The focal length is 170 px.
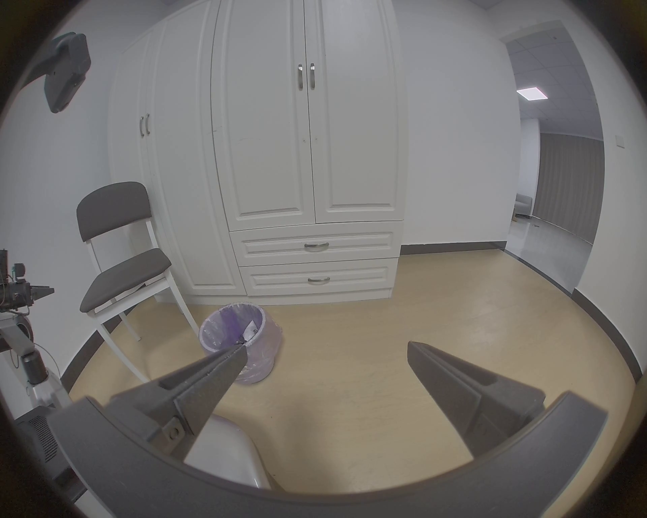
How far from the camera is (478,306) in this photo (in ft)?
2.632

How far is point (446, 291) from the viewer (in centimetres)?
96.2

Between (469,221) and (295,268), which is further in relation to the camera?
(469,221)

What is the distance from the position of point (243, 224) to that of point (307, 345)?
0.596 metres

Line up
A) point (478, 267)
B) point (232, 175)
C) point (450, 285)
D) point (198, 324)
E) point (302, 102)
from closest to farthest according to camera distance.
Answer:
point (302, 102) → point (232, 175) → point (198, 324) → point (450, 285) → point (478, 267)

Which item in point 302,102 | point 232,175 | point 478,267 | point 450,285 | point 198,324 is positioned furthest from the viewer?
point 478,267

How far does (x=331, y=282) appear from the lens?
34.58 inches

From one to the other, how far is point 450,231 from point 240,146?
1.686 meters

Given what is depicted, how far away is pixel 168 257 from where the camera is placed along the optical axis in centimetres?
77.9

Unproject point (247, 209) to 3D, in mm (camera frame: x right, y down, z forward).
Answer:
(-326, -216, 699)

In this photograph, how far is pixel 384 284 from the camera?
0.894 metres

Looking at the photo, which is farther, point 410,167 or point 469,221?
point 469,221

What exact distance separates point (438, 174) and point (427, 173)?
11.4 centimetres

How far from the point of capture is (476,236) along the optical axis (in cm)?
138.6

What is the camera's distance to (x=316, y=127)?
567 millimetres

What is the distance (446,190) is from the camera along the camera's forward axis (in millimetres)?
1198

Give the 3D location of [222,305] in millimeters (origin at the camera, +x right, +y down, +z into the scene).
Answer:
(-608, 272, 941)

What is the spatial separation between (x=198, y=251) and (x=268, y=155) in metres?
0.582

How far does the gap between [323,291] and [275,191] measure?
1.770 feet

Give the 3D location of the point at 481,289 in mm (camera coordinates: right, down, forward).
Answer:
(1061, 204, 925)

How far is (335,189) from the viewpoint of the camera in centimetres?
68.0

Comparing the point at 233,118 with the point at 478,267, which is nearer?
the point at 233,118

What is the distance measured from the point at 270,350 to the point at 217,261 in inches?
21.18
